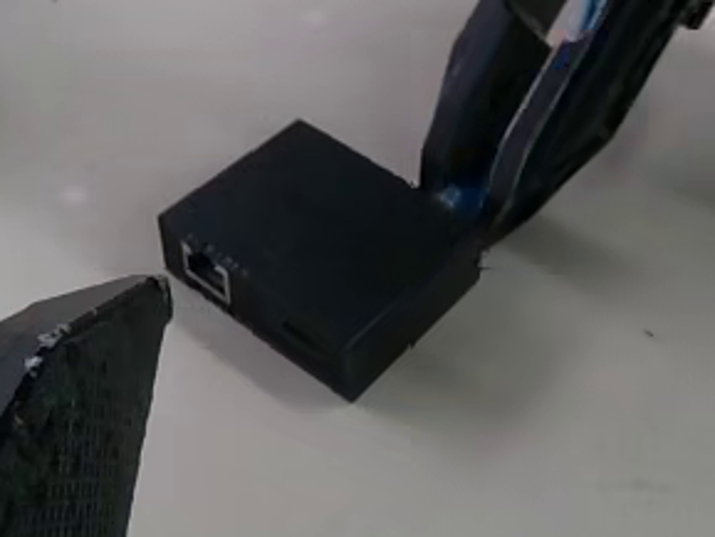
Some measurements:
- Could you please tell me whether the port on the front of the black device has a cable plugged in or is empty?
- The port is empty, with no cable plugged in.
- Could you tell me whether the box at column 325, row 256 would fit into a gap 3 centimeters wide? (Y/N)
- N
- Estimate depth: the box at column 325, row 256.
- Roughly 20.1 centimeters
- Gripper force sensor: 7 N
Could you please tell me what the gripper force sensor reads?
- 7 N
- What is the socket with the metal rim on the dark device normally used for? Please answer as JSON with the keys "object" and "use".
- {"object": "network port", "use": "plugging in a network cable"}
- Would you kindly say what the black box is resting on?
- A pale, plain surface
